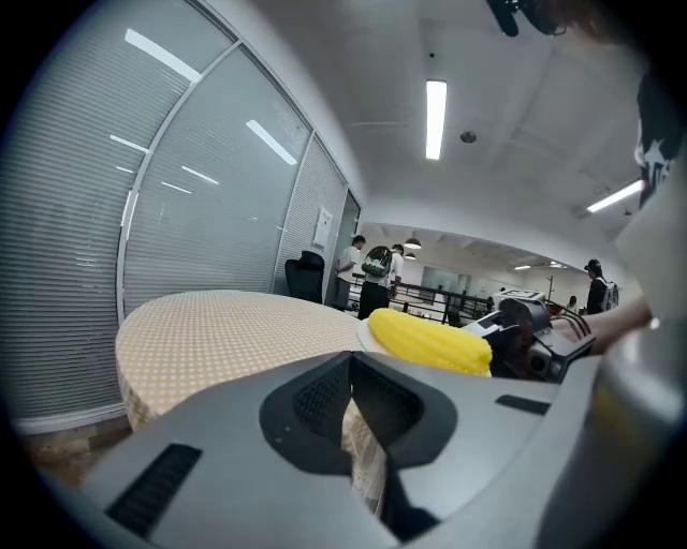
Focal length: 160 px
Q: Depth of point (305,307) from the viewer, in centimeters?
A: ~92.5 cm
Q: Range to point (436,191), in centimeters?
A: ~278.2 cm
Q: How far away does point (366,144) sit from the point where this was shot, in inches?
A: ~100.3 in
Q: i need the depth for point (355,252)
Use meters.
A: ~2.925 m
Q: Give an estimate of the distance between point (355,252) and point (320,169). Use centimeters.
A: ~157.6 cm
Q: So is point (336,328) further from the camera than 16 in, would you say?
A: yes
